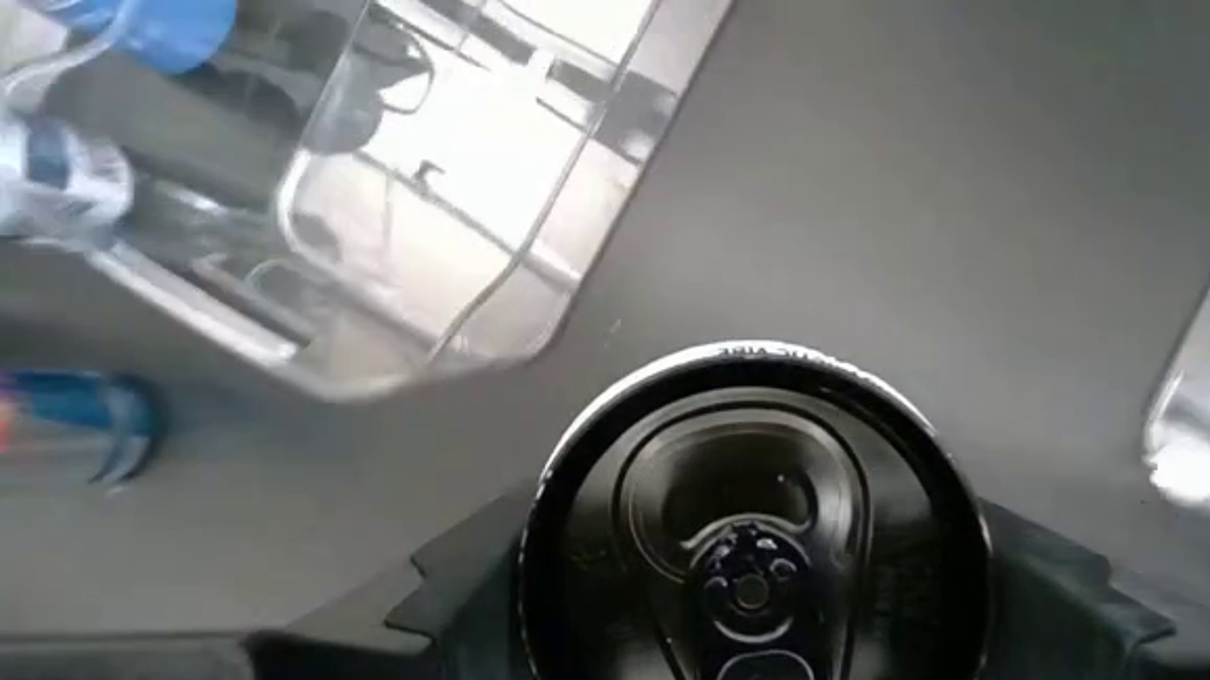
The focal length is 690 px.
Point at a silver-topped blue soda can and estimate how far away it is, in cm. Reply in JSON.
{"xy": [80, 427], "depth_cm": 29.4}
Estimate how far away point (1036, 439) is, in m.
0.26
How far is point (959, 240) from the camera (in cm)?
26.9
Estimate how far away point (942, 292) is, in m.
0.27
